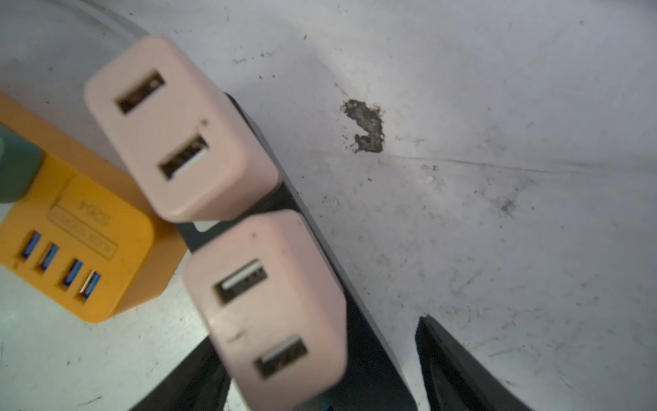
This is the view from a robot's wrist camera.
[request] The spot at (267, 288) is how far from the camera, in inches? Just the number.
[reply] 2.0
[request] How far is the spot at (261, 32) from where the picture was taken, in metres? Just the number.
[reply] 0.135
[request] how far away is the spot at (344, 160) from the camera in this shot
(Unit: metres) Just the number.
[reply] 0.130
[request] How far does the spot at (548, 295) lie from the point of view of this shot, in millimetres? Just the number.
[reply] 126
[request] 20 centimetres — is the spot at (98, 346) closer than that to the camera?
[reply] Yes
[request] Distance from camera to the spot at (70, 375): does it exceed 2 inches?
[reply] Yes
